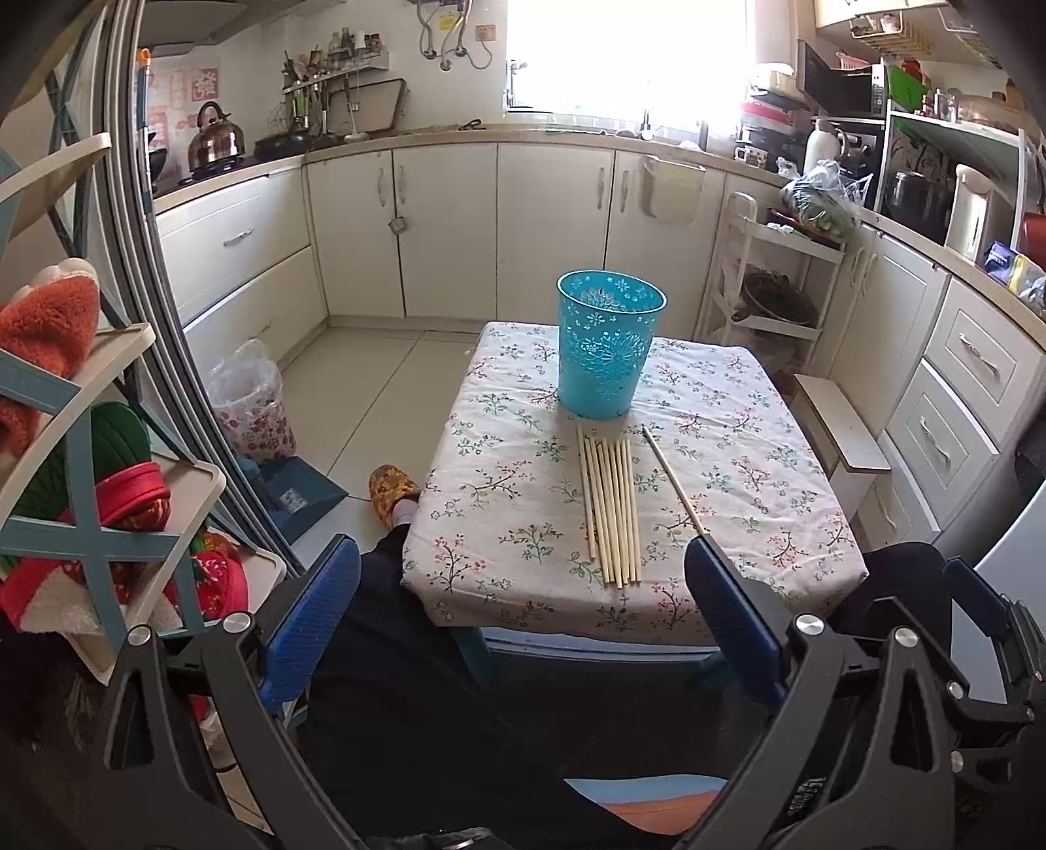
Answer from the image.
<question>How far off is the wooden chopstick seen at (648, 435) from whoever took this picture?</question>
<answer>roughly 49.0 cm</answer>
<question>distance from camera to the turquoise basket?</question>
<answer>roughly 42.1 cm</answer>
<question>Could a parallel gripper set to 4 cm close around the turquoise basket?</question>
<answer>no</answer>
